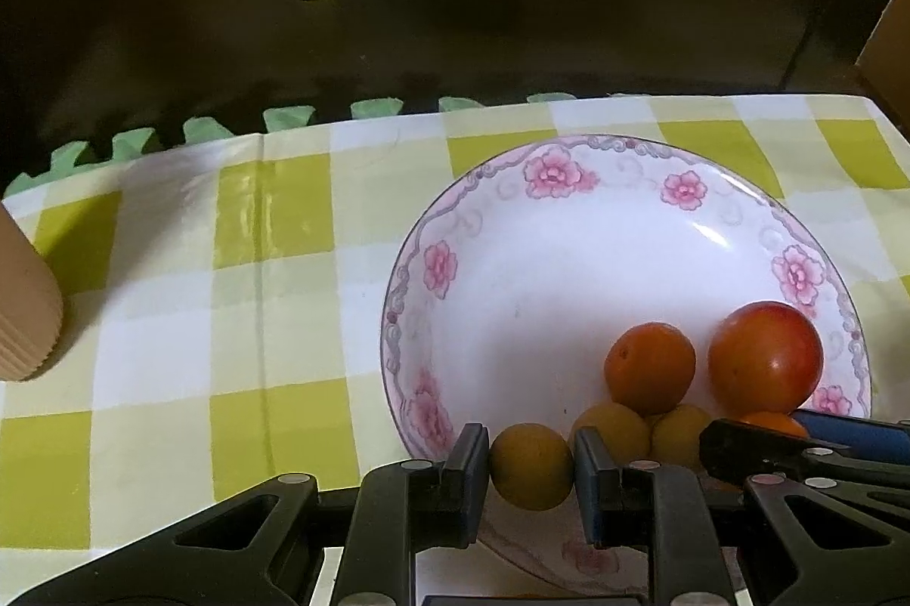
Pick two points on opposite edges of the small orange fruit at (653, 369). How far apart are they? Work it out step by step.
Real span: about 3.0 cm
Endpoints: (612, 347), (689, 388)
Span in pixels = sqrt((689 - 612)^2 + (388 - 347)^2) = 87 px
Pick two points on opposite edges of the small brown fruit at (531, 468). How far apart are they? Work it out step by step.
Real span: about 2.3 cm
Endpoints: (531, 423), (531, 511)
Span in pixels = 511 - 423 = 88 px
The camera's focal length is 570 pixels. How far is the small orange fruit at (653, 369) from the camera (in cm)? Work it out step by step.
Depth = focal length * real span / span in pixels = 570 * 3.0 / 87 = 19.7 cm
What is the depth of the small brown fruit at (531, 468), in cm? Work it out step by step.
Depth = focal length * real span / span in pixels = 570 * 2.3 / 88 = 14.9 cm
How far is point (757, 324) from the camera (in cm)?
18.3
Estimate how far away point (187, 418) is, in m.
0.179
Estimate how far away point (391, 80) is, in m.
0.261
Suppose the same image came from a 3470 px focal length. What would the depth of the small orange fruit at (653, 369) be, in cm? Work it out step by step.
Depth = focal length * real span / span in pixels = 3470 * 3.0 / 87 = 119.7 cm
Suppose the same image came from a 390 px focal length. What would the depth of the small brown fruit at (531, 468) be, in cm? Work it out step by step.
Depth = focal length * real span / span in pixels = 390 * 2.3 / 88 = 10.2 cm
